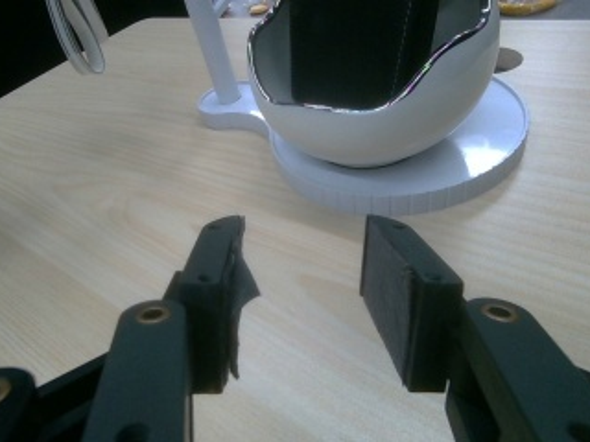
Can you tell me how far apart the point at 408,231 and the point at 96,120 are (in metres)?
0.394

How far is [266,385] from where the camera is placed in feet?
0.587

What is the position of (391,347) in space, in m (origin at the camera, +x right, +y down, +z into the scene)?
(0.020, 0.027, 0.086)

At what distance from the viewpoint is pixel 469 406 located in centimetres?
7.0

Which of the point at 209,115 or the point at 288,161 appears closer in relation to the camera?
the point at 288,161

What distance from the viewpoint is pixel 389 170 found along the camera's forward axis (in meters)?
0.246

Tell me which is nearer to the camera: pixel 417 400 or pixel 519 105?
pixel 417 400

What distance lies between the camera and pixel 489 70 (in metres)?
0.209

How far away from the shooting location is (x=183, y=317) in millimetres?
67

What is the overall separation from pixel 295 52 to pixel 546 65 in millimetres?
201

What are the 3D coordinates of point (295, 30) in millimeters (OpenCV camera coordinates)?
(0, -117, 245)

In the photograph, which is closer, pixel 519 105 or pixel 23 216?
pixel 519 105

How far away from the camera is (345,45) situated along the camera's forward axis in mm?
221

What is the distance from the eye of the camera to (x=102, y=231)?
273 mm

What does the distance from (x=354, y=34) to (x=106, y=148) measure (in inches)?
9.79

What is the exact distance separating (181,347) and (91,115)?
1.386ft

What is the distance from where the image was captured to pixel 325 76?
242 millimetres
